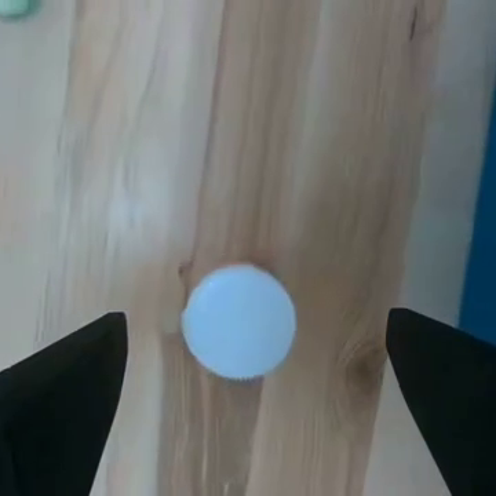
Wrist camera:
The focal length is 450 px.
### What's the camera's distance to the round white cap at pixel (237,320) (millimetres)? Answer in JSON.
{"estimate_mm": 98}

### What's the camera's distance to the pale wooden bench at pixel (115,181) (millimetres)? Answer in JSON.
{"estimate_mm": 161}

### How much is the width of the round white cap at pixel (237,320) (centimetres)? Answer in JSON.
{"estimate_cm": 2.6}

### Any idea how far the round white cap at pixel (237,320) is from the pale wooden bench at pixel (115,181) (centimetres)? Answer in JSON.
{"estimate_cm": 8.5}

